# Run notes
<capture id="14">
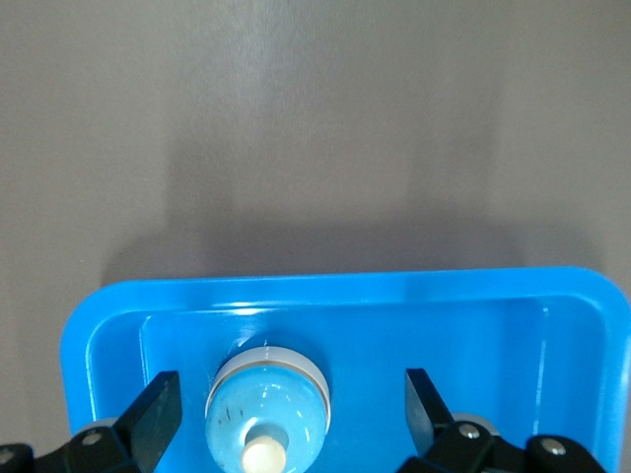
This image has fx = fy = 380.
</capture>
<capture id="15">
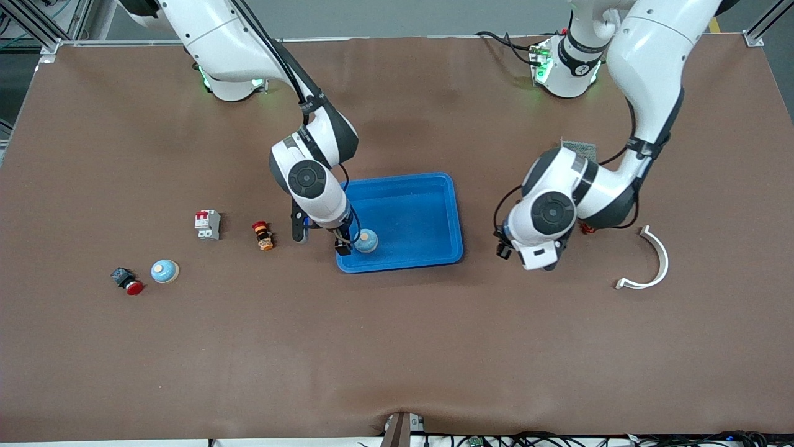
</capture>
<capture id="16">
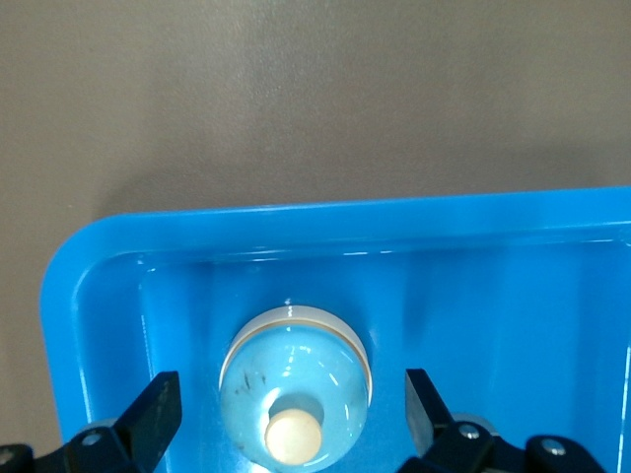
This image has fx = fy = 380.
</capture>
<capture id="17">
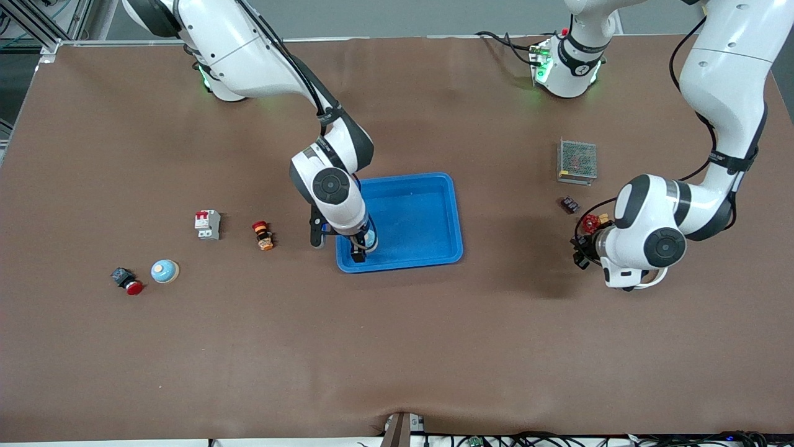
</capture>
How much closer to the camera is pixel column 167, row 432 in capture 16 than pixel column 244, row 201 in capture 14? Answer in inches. 2.1
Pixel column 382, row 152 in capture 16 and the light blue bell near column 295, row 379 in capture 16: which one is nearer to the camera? light blue bell near column 295, row 379 in capture 16
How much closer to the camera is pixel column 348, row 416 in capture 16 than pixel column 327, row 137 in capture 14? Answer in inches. 1.9
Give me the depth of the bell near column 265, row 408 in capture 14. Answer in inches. 6.7
